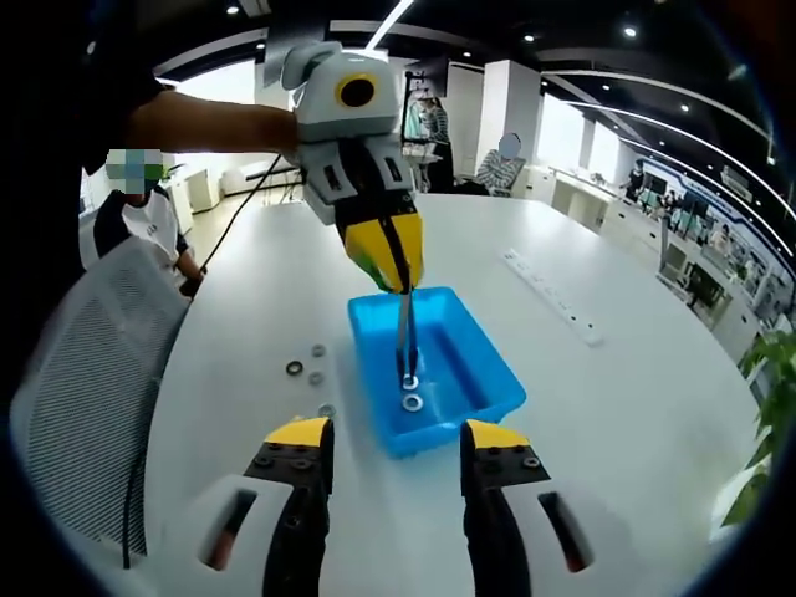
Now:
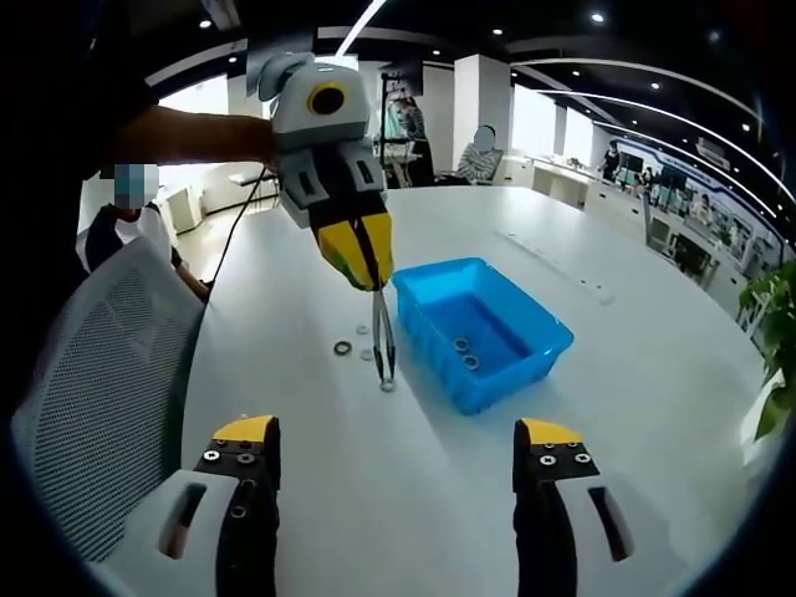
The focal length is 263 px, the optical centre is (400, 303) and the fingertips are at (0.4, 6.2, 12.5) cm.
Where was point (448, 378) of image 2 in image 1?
[382, 417]
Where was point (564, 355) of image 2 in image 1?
[515, 413]
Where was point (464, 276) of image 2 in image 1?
[431, 306]
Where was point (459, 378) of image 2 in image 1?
[393, 419]
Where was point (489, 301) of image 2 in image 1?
[454, 336]
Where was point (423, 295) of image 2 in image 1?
[372, 323]
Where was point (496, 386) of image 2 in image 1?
[435, 434]
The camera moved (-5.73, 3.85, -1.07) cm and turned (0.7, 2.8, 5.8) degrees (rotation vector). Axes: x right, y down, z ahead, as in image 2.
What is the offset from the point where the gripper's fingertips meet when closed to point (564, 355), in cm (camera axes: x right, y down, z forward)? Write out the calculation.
Same point in image 1: (515, 413)
Lens distortion: too large to triangulate
Depth by eye ≈ 25.3 cm
Right of the camera ≈ 18.6 cm
Down from the camera ≈ 5.8 cm
Offset = (right, down, depth) − fingertips = (18.6, 5.8, 25.3) − (0.4, 6.2, 12.5) = (18.2, -0.4, 12.8) cm
Between the fingers? no
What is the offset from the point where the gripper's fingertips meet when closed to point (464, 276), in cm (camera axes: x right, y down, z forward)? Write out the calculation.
Same point in image 1: (431, 306)
Lens distortion: small
Without the rotation = (431, 306) rotated by (-0.7, -2.8, -5.8) degrees = (418, 307)
Shift in x = 418 − 464 = -46 px
Pixels from centre = 418 − 400 = 18 px
Depth = (focal length × move right − pixels from centre × move ahead) ÷ shift = (263 × (-5.73) − 18 × (-1.07)) ÷ (-46) = (-1506.99 − (-19.26)) ÷ (-46) = -1487.73 ÷ (-46) = 32.3 cm
Right of the camera ≈ 8.1 cm
Down from the camera ≈ -3.4 cm
Offset = (right, down, depth) − fingertips = (8.1, -3.4, 32.3) − (0.4, 6.2, 12.5) = (7.7, -9.6, 19.8) cm
Between the fingers? no
